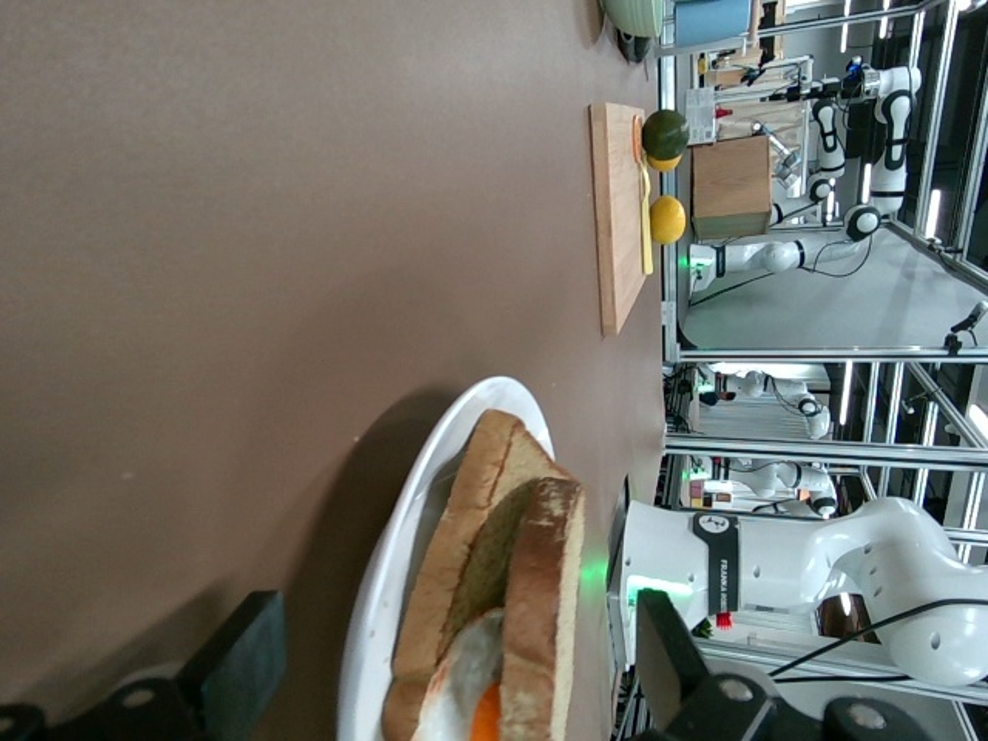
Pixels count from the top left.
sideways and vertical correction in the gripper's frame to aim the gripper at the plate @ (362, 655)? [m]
0.031 to the left; 0.022 down
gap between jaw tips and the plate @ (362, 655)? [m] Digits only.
0.040
